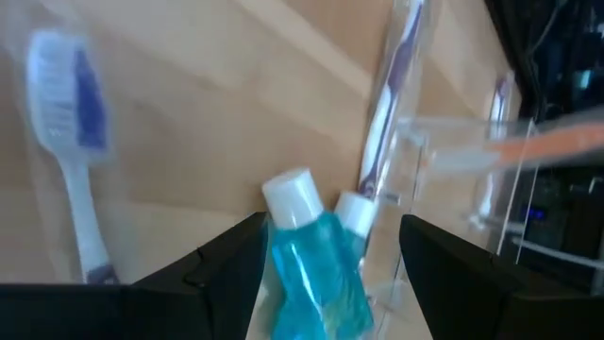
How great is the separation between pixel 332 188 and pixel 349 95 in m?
0.053

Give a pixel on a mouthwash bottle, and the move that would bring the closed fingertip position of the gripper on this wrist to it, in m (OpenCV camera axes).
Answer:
(307, 255), offset (-0.009, 0.016, 0.022)

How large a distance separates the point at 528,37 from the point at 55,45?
0.450 m

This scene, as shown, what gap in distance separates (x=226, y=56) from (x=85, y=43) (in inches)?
1.76

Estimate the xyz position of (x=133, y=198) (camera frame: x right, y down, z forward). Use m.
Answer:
(-0.057, 0.009, 0.101)

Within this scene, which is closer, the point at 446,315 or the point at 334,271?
the point at 446,315

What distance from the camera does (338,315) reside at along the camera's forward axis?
0.460 feet

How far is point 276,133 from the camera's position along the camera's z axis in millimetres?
139

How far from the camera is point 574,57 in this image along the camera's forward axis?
1446 millimetres

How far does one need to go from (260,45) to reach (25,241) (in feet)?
0.332

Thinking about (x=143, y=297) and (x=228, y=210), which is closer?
(x=143, y=297)

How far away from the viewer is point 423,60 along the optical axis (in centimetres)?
22.6

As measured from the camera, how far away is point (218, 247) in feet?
0.247

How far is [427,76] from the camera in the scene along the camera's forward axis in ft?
0.773

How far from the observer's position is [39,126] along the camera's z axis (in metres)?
0.077

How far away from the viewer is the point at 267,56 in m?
0.128

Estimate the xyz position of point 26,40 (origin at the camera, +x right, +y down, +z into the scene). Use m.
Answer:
(-0.070, -0.034, 0.076)
